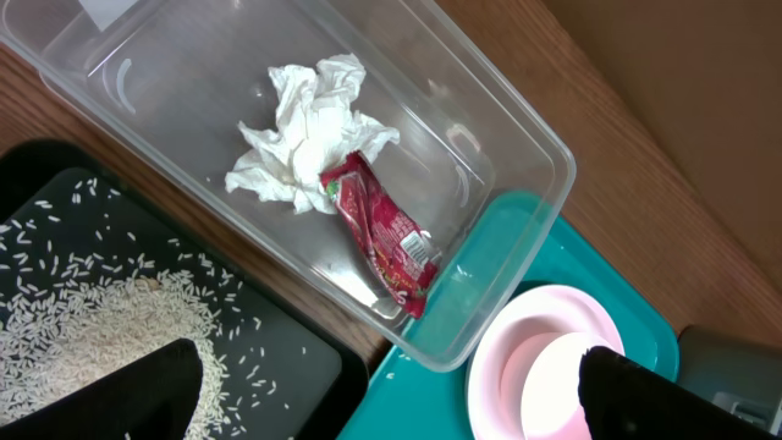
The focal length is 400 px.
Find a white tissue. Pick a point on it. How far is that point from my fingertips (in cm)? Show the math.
Where the fingertips would meet: pixel (388, 362), depth ~ 9.5 cm
White tissue: pixel (321, 132), depth ~ 27.6 cm
Forward = object depth - fingertip depth = 27.6 - 9.5 = 18.1 cm
Right of the fingertips ~ -4.8 cm
Down from the fingertips ~ -9.6 cm
Distance = sqrt(forward**2 + right**2 + down**2) = sqrt(18.1**2 + (-4.8)**2 + (-9.6)**2) = 21.0 cm
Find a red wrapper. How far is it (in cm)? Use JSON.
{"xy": [395, 246], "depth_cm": 31.9}
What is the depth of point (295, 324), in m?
0.312
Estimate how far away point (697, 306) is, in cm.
48.3
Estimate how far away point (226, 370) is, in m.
0.293
